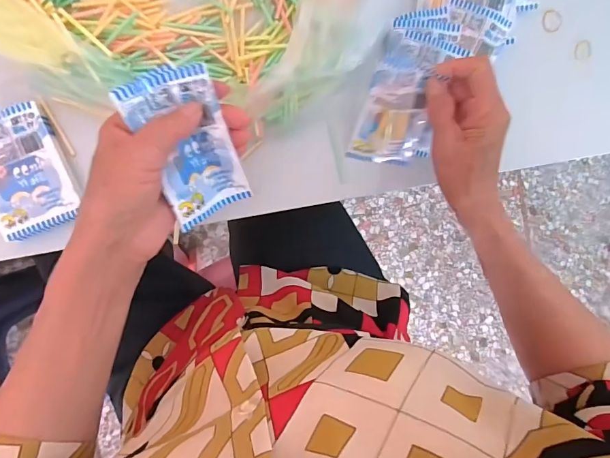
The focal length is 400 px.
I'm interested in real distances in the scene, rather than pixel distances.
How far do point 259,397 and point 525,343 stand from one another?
25.7cm

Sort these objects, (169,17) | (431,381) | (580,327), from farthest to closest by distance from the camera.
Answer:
(169,17), (580,327), (431,381)

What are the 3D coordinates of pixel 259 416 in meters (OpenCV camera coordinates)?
(-0.027, 0.110, 0.234)

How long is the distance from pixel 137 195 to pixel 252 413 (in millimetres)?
153

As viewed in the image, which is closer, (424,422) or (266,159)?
(424,422)

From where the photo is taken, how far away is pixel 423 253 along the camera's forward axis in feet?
3.813

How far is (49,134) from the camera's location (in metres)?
0.354

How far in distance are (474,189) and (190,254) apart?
2.811ft

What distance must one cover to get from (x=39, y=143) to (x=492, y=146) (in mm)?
386

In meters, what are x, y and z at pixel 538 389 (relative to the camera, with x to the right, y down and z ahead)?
(0.213, 0.146, 0.359)

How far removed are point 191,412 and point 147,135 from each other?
7.50 inches

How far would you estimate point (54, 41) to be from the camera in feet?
1.061

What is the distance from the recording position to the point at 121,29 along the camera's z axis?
336 millimetres

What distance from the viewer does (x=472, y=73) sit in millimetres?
311

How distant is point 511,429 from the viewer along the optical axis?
21.9 cm

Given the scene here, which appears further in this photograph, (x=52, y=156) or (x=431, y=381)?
(x=52, y=156)

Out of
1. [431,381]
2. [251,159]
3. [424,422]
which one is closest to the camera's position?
[424,422]

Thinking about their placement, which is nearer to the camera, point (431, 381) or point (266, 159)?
point (431, 381)

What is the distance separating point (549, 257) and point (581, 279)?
0.143m

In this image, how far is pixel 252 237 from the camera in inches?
23.59

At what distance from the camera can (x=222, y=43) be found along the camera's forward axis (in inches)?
14.56

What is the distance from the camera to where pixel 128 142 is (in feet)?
0.833

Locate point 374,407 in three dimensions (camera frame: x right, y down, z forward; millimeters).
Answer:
(40, 103, 229)
